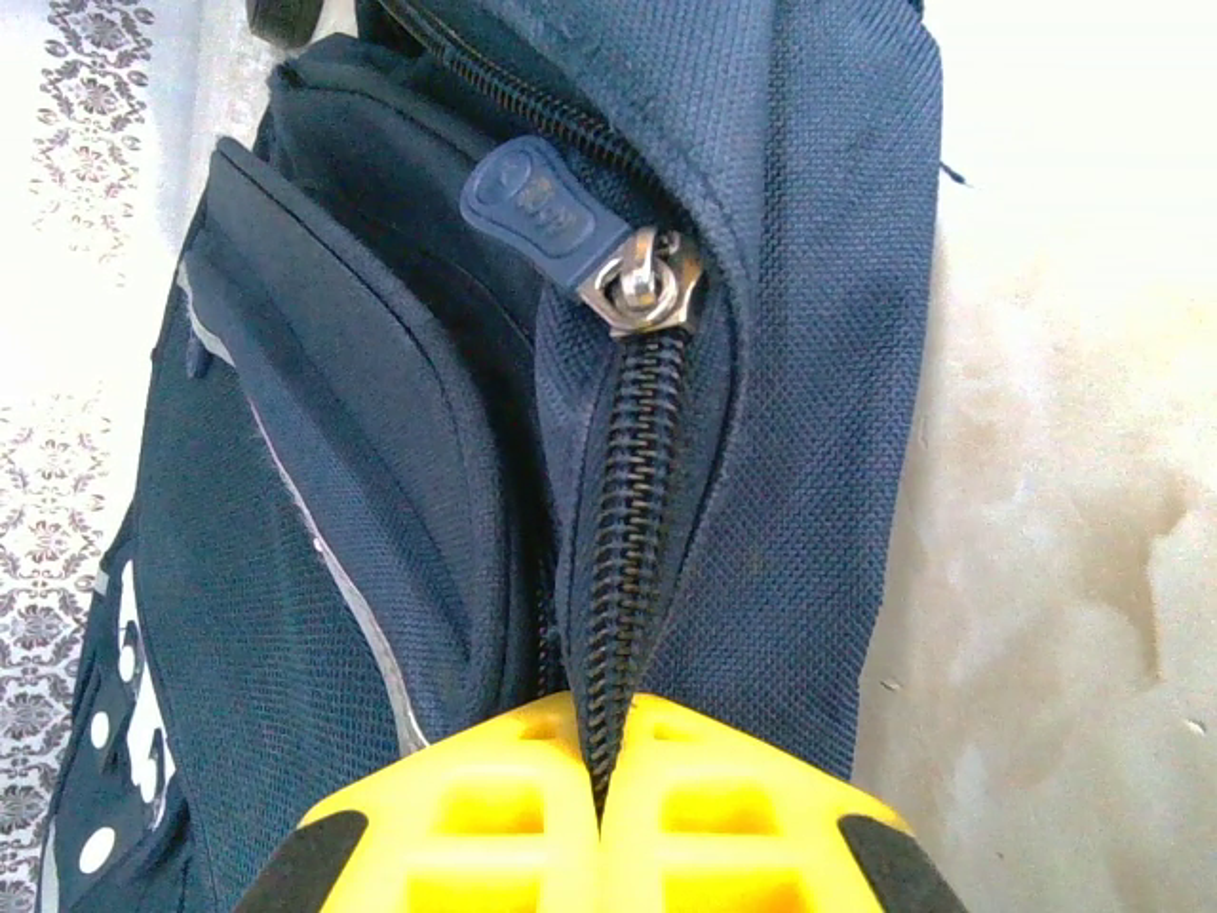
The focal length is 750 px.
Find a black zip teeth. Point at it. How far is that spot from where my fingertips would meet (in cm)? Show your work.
Where the fingertips would meet: at (602, 735), depth ≈ 9.4 cm
Black zip teeth: at (643, 419), depth ≈ 8.4 cm
Ahead = object depth − fingertip depth = 8.4 − 9.4 = -1.0 cm
Right of the fingertips ≈ 0.5 cm
Down from the fingertips ≈ -3.9 cm
Straight-line distance = √(ahead² + right² + down²) = √((-1.0)² + 0.5² + (-3.9)²) = 4.1 cm
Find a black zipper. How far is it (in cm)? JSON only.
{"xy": [653, 333], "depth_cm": 8.4}
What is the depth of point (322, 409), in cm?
14.2
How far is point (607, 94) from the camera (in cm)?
8.3
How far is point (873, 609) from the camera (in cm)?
11.5
